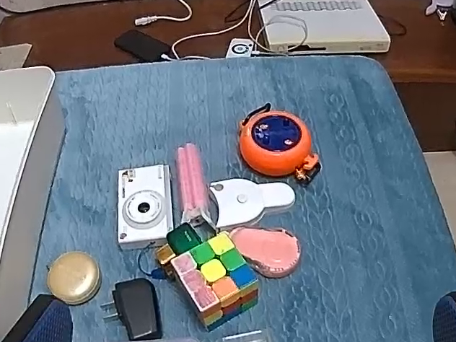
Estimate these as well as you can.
If a robot sorting these two by position mixed up its rule and ordered them right-to-left instead of left-to-right, which comes first, the tan round disc or the orange tape measure? Answer in JSON.
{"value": "the orange tape measure"}

From this camera angle, which side of the orange tape measure should you search to find the tan round disc: left or right? Answer in JSON.
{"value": "left"}

